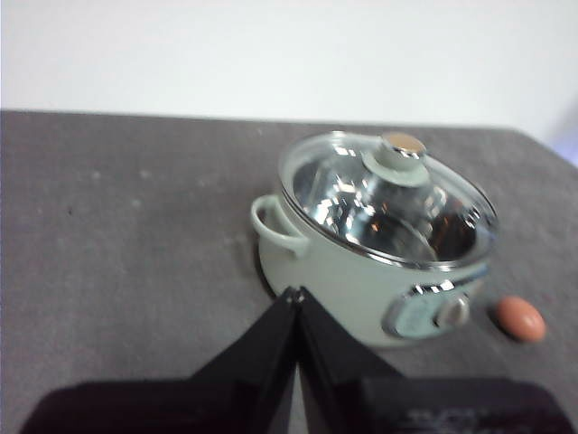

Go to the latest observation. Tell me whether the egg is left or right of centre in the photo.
right
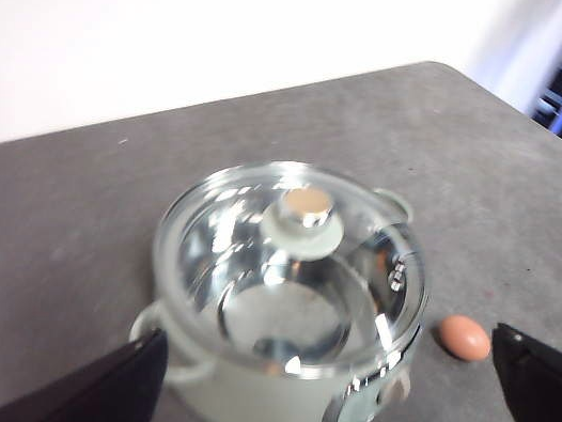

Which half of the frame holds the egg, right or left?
right
